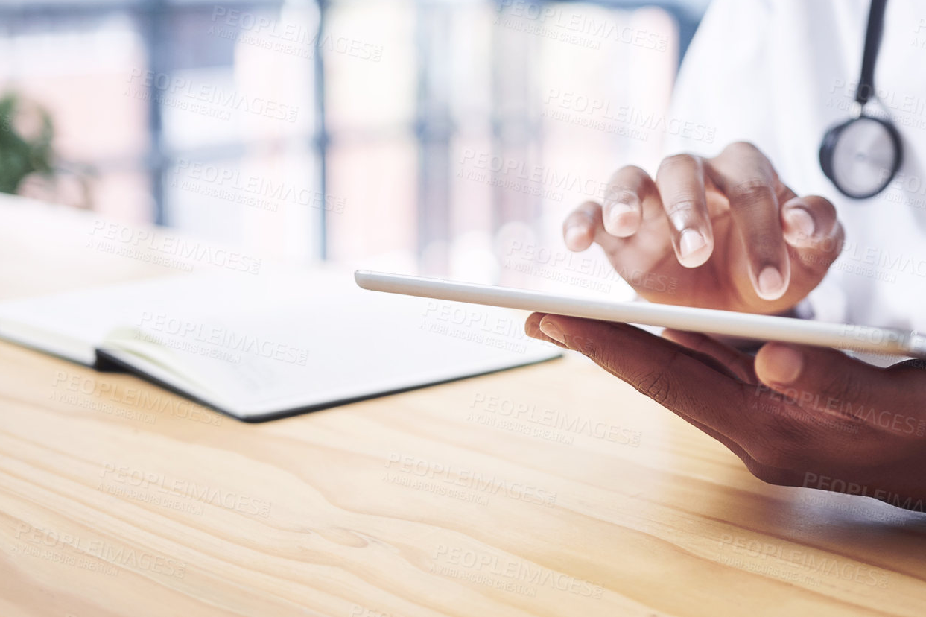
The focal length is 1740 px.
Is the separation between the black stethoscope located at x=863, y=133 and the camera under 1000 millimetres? yes
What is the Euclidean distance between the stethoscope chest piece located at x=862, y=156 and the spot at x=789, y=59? About 87 millimetres apart.
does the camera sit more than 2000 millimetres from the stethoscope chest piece no
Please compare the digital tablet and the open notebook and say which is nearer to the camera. I'd say the digital tablet.
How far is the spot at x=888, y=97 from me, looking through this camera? Somewhere near 794 millimetres.
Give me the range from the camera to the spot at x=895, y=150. 781 millimetres.
